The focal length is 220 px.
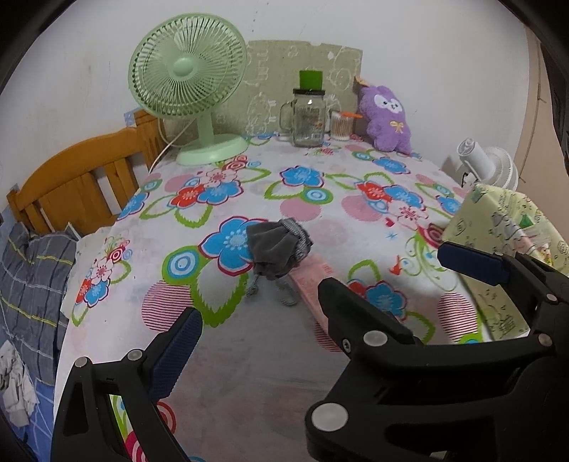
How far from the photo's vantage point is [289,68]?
1.403 ft

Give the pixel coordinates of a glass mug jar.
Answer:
(308, 119)

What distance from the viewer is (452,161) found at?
675 mm

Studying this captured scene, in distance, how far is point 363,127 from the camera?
0.53 metres

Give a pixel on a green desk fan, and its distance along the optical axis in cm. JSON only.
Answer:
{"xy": [189, 76], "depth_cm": 24.6}

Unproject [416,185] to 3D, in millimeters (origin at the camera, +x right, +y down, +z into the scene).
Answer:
(247, -120, 353)

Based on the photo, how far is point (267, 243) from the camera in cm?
18.9

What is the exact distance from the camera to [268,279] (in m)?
0.20

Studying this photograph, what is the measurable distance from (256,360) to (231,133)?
1.733 ft

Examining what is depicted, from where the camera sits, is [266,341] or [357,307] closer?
[357,307]

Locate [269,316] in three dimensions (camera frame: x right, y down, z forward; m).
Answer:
(-0.014, 0.057, 0.176)

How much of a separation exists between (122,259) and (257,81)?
1.700ft

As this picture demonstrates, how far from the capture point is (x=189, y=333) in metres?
0.09

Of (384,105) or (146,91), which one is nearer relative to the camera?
(146,91)

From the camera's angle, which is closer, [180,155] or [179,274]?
[179,274]

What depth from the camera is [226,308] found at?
0.18 m

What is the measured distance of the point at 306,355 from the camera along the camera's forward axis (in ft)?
0.50

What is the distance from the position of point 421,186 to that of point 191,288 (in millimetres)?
415

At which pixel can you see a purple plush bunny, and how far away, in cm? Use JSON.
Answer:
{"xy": [388, 119], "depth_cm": 44.2}

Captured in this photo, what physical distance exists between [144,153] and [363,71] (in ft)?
2.16
